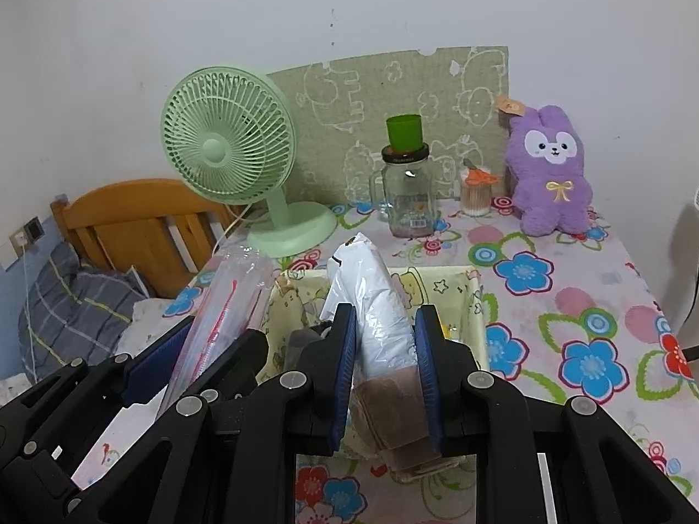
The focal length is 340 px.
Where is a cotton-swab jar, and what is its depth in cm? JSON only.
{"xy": [477, 188], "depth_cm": 54.5}
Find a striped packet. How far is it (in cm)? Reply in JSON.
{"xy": [225, 310], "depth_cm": 13.1}
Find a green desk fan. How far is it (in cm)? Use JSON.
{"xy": [234, 160], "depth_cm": 41.9}
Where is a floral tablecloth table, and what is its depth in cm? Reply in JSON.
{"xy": [581, 320], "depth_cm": 33.7}
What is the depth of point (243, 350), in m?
0.12
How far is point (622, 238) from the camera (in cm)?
63.2
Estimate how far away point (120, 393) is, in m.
0.09
